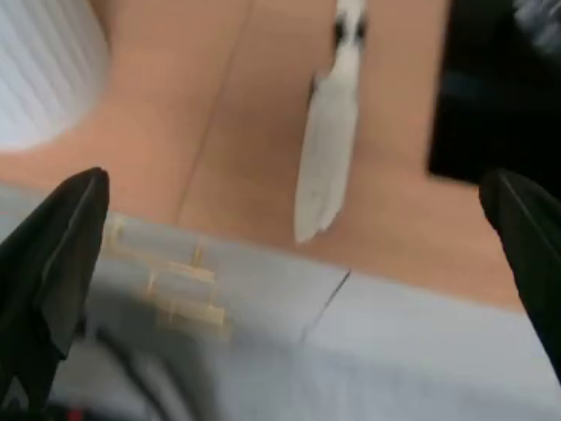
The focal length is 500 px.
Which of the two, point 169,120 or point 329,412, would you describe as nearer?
point 169,120

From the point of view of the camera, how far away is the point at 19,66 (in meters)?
0.342

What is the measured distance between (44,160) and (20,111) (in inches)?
2.23

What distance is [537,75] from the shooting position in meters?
0.494

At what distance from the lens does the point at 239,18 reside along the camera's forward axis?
494 millimetres

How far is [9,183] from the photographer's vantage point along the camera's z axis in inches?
16.91

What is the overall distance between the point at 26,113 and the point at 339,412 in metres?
0.967

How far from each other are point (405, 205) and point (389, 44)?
170 mm

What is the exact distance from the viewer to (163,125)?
446 millimetres

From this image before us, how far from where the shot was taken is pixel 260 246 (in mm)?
421

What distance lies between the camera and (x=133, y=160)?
1.419 ft

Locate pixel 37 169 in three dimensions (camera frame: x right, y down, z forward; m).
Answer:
(-0.213, -0.036, 0.425)

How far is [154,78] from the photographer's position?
0.462m

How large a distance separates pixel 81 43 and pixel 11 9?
0.083 m

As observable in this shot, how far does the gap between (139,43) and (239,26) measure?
0.330 feet

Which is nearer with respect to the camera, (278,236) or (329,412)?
(278,236)

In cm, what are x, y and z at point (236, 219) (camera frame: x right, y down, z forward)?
(-3.8, 0.7, 42.6)

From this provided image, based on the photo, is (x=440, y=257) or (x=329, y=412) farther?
(x=329, y=412)

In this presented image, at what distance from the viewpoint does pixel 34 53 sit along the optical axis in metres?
0.344

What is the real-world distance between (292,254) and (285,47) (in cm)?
20.7

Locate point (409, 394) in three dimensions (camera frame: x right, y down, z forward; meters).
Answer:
(0.286, 0.409, 1.132)
